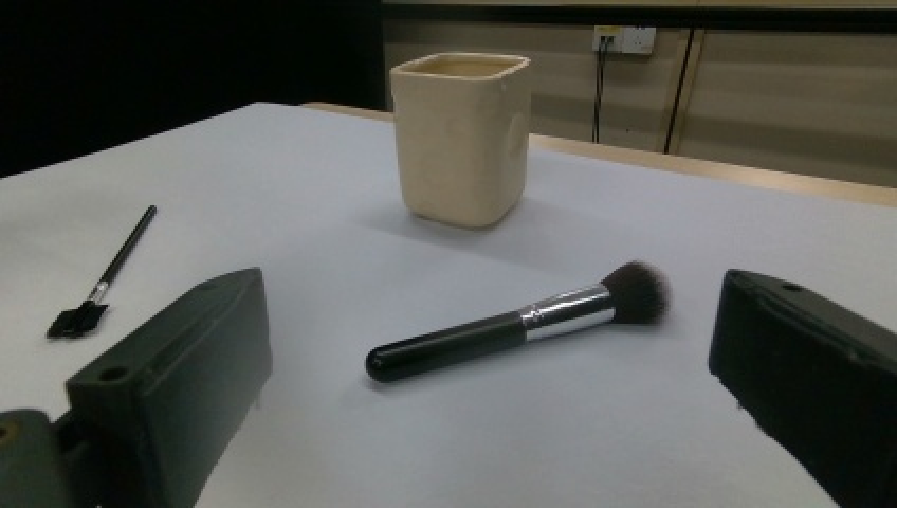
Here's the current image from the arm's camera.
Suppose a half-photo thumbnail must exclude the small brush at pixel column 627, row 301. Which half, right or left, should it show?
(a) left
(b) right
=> a
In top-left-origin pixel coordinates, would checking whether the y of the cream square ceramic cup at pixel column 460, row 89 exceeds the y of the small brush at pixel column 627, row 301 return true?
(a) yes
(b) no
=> b
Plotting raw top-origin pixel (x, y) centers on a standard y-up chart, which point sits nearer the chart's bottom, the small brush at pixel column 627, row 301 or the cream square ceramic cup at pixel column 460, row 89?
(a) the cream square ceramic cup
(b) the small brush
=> a
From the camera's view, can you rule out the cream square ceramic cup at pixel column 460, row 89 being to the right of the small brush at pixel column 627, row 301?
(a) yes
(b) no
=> a
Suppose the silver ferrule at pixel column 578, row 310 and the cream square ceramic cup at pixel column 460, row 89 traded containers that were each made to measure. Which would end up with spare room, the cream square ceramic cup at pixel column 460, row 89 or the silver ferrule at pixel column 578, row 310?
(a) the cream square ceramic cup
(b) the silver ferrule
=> b
